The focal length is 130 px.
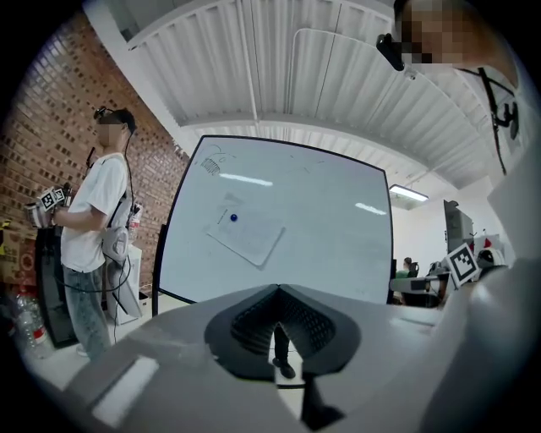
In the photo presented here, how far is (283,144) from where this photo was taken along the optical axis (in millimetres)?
648

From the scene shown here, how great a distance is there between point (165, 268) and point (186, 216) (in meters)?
0.27

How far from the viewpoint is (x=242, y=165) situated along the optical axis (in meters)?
0.61

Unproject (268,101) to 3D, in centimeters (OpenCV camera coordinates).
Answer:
(-4.5, -149.1, 129.4)

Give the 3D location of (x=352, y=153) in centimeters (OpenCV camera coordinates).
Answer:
(134.6, -108.1, 180.8)

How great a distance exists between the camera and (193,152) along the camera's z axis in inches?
24.55

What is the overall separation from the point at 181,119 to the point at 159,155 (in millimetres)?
765

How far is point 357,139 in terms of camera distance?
138.8 centimetres

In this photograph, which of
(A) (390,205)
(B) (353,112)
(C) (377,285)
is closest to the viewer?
(C) (377,285)

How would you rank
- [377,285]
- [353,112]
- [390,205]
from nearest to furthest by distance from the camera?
[377,285] → [390,205] → [353,112]

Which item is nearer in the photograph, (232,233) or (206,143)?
(232,233)

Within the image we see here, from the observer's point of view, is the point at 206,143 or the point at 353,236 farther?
the point at 206,143

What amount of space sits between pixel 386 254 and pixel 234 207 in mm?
811

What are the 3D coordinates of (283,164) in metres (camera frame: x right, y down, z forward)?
(0.059, -0.270, 0.617)

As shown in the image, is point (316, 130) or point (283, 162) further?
point (316, 130)

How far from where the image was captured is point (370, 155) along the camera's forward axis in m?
1.70

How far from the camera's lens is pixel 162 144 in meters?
1.38

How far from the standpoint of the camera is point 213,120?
1529 millimetres

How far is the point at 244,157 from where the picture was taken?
0.62 m

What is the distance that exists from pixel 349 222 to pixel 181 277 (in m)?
0.82

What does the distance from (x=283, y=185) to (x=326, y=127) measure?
57.33 inches

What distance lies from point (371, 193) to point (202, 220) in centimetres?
88.9

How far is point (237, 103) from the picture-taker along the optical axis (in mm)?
1363
